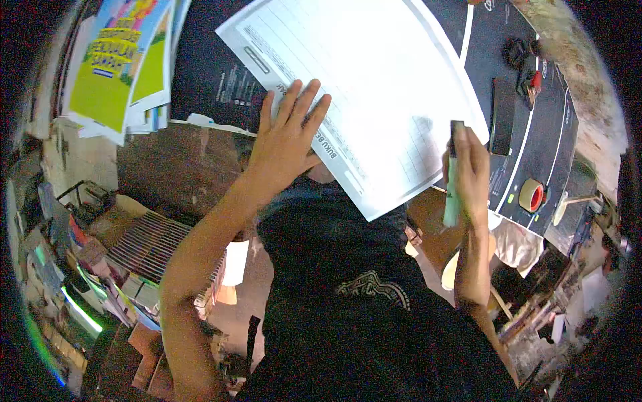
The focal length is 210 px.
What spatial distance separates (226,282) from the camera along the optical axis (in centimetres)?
160.1

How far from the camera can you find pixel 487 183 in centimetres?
21.3

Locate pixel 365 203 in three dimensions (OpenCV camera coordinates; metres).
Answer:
(0.079, 0.005, 0.357)

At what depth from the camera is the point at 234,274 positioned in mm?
1496

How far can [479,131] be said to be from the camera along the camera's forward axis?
302 millimetres

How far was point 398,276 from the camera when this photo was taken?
0.347m

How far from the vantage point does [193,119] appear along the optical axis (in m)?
0.273

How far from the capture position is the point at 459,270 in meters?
0.285

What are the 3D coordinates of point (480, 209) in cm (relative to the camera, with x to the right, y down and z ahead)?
(21.5, 1.3, 21.4)

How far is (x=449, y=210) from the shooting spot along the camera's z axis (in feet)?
0.939

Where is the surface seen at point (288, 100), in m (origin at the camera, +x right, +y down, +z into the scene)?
(-0.046, -0.141, 0.264)

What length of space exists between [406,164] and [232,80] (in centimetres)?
31.5

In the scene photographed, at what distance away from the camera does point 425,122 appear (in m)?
0.294
